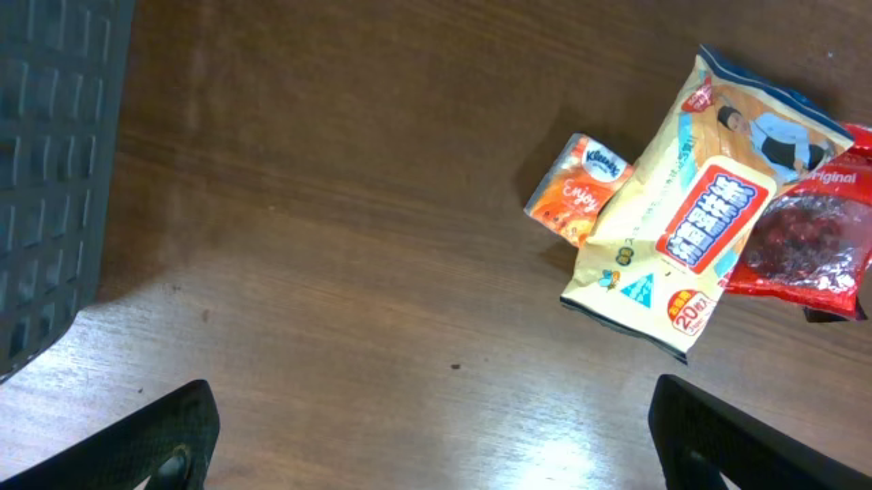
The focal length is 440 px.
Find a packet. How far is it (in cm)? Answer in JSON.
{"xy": [745, 136], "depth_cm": 31.4}
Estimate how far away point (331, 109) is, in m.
0.342
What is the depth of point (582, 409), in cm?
41.1
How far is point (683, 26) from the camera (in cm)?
34.7
